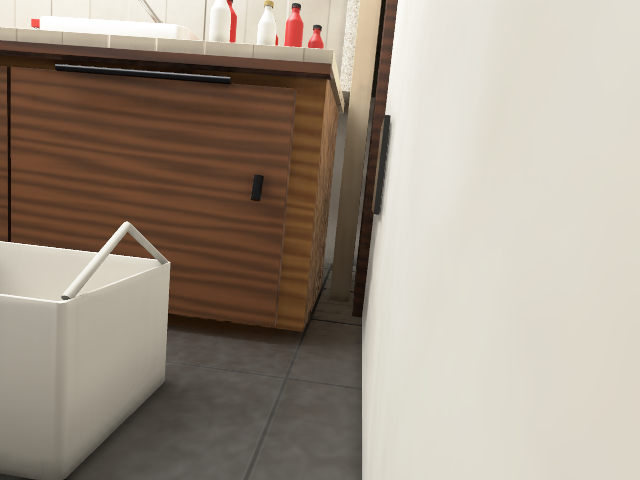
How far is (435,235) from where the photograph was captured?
0.977ft

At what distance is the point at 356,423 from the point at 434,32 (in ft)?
2.575

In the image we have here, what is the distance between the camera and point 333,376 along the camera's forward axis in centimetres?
111.7

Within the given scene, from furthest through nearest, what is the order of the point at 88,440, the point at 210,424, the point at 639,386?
the point at 210,424 > the point at 88,440 > the point at 639,386

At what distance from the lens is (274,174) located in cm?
122.1

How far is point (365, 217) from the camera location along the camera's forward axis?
1.605 meters

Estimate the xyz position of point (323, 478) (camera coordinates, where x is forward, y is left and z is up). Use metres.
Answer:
(0.724, -0.006, -0.421)

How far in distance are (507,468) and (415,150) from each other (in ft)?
1.272

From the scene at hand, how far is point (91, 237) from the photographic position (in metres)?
1.305

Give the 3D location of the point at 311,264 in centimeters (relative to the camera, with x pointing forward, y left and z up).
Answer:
(140.9, 2.9, -8.4)

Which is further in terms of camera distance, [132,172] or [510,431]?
[132,172]

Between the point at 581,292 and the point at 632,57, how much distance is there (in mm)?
55

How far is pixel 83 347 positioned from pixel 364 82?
147.5 cm

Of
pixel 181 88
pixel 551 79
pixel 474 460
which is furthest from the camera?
pixel 181 88

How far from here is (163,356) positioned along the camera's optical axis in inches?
38.32

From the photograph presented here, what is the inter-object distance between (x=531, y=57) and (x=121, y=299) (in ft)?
2.572

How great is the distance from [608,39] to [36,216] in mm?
1560

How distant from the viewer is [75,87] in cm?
125.0

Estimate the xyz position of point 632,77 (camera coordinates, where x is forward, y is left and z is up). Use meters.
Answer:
(0.091, -0.069, 0.036)

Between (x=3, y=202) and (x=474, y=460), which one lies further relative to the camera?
(x=3, y=202)

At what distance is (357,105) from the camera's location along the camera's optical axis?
1750 mm

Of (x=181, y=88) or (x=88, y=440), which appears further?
(x=181, y=88)

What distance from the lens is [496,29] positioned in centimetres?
20.0
